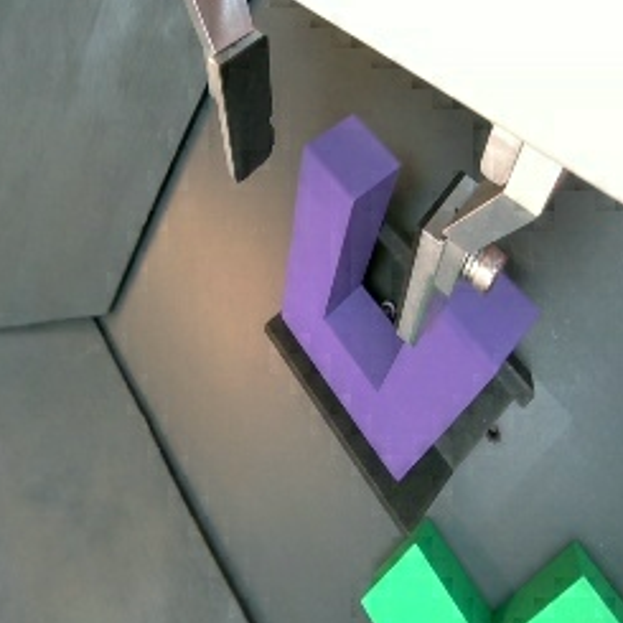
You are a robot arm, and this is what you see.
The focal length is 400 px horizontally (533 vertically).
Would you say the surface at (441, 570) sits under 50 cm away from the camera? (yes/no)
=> Yes.
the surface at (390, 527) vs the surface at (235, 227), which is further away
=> The surface at (235, 227).
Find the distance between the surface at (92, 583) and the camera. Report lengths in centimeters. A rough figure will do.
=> 29 cm.
